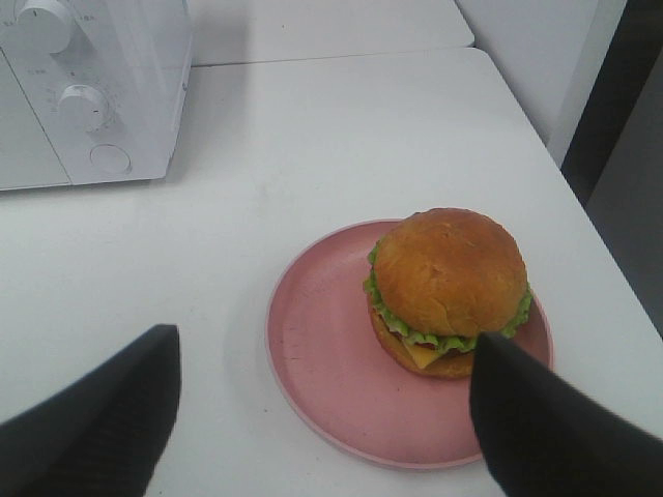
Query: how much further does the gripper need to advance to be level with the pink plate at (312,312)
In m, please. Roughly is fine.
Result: 0.26 meters
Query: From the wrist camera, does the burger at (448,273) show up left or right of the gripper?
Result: Right
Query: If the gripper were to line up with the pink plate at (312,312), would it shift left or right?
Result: Left
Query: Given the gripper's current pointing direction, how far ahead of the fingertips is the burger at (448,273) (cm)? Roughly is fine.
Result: 19 centimeters
